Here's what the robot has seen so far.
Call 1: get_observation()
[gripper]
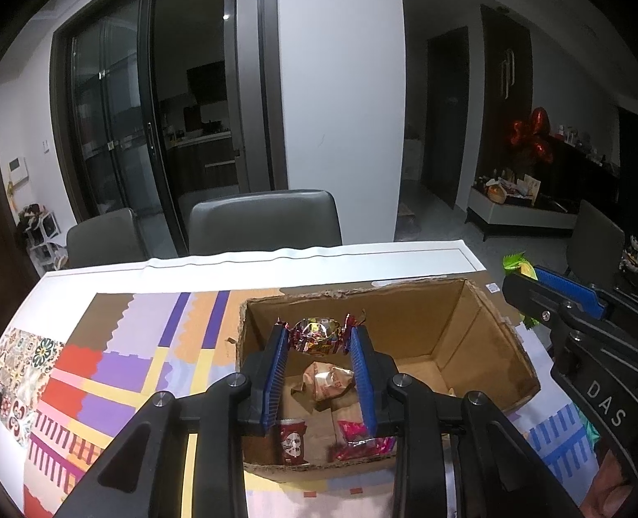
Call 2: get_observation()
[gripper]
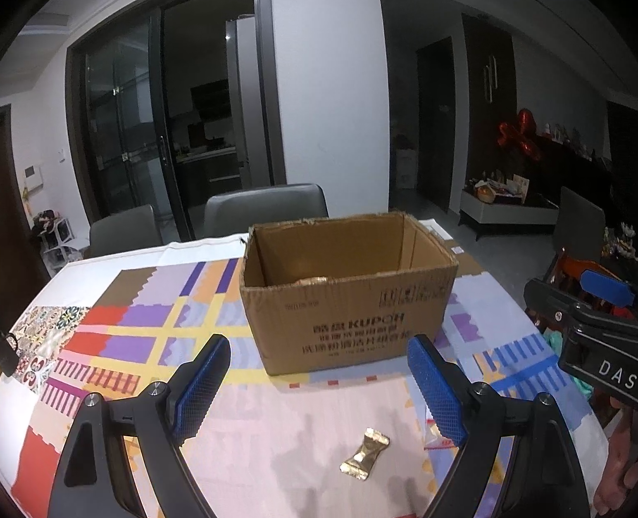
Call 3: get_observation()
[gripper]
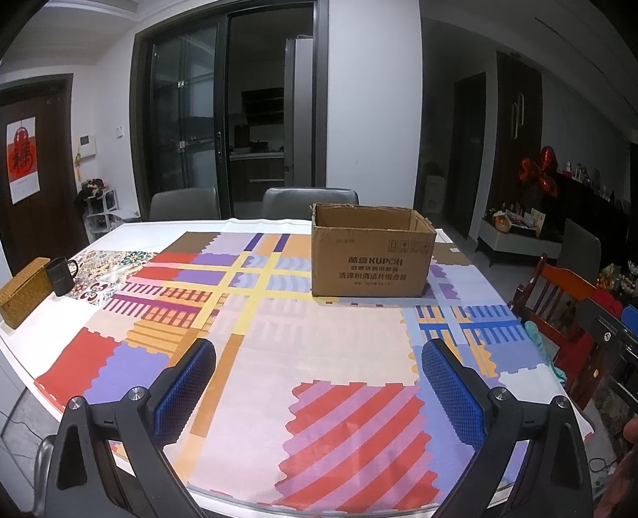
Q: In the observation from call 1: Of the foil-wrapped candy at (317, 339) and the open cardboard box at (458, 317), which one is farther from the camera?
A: The open cardboard box
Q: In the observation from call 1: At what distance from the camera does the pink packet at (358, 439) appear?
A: 0.212 m
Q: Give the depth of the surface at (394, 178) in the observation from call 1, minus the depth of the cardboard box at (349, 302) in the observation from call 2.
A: 1.004 m
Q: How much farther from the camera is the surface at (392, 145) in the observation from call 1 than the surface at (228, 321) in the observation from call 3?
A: 0.714 m
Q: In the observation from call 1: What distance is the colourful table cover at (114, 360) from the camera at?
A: 0.309 m
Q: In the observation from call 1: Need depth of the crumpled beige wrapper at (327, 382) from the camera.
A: 0.245 m
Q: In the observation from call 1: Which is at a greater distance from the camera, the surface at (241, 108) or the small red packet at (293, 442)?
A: The surface at (241, 108)
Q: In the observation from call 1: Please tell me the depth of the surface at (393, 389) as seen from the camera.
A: 0.071 m
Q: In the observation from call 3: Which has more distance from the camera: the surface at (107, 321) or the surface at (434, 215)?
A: The surface at (434, 215)
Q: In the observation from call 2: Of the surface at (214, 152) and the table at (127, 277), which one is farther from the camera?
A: The surface at (214, 152)
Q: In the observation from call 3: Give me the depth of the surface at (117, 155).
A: 1.511 m
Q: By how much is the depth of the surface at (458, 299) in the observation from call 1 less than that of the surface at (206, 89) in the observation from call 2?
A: 2.355 m
